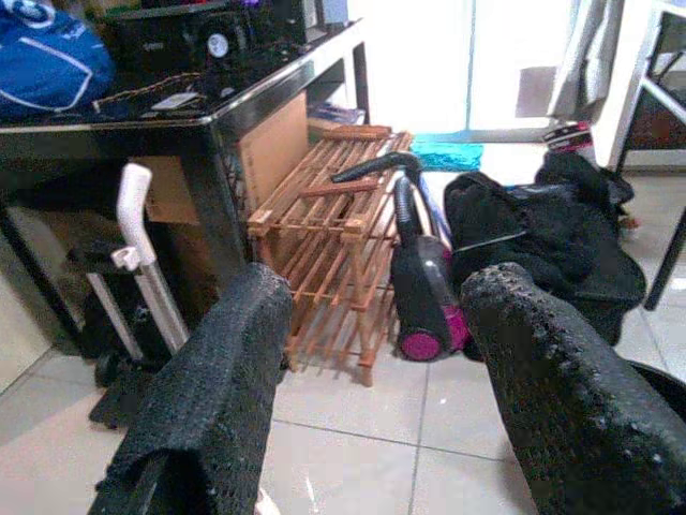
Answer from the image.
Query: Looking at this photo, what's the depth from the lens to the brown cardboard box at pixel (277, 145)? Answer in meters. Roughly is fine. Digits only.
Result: 1.03
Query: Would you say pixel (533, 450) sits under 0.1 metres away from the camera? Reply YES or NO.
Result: YES
